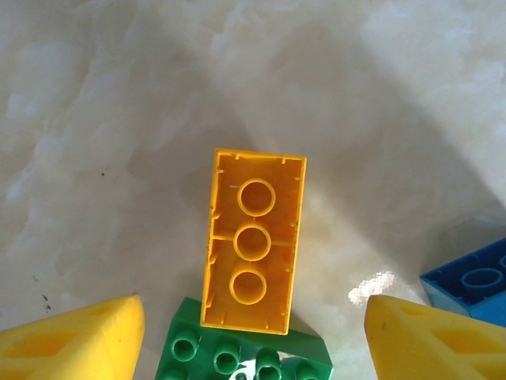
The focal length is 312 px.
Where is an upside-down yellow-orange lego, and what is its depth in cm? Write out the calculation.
Position in the image: (253, 241)
Edges: (242, 329), (261, 153)
Span in the image = √((261 - 242)² + (329 - 153)²) = 177 px
Actual span ≈ 6.3 cm
Distance = focal length × actual span / span in the image = 312 × 6.3 / 177 = 11.1 cm
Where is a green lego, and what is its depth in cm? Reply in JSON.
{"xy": [241, 353], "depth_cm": 11.5}
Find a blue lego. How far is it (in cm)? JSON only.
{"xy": [472, 281], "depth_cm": 11.6}
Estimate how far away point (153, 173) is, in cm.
13.1
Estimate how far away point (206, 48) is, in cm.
12.7
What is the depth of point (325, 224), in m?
0.131
